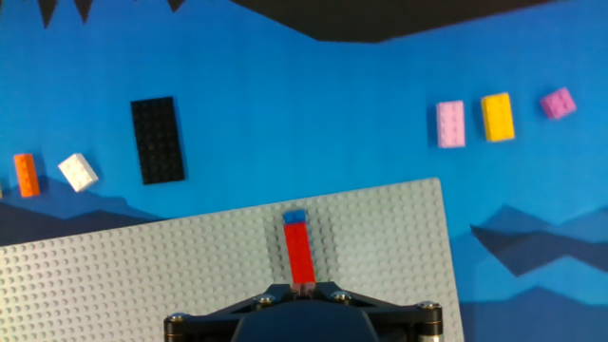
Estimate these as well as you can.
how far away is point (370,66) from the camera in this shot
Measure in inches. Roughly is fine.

Point (370,66) sits about 13 inches away.

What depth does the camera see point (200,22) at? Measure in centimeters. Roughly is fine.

That's 32 centimeters.

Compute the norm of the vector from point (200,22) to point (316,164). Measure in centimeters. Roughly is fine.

approx 14 centimeters

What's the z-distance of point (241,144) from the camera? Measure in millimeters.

It's about 329 millimeters away.

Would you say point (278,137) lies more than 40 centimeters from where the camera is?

No

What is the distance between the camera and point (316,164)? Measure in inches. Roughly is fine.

13 inches or so.

